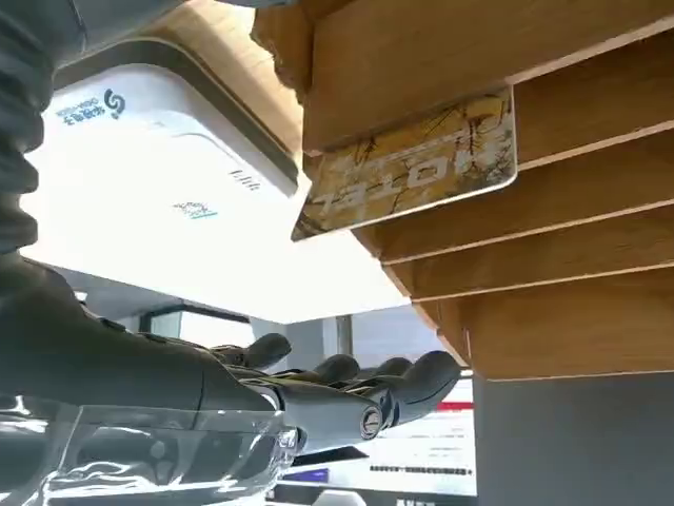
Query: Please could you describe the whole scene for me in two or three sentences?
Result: A grey robotic hand reaches in from the left, with some clear plastic in the lower left corner. Above it are a bright white panel with small printed logos and a brown wooden structure with several tiers, with a yellowish patterned card between them. A display and grey surfaces can be seen in the background.
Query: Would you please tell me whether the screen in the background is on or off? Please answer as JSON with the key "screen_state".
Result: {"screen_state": "on"}
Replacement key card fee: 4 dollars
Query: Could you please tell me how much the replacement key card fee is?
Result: The replacement key card fee is 4 dollars.
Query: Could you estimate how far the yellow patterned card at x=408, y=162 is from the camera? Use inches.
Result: approximately 4.3 inches
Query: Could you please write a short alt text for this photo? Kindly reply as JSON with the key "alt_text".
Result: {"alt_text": "A grey robotic hand near a tiered wooden structure, with a patterned card and a white panel in view and a screen behind."}
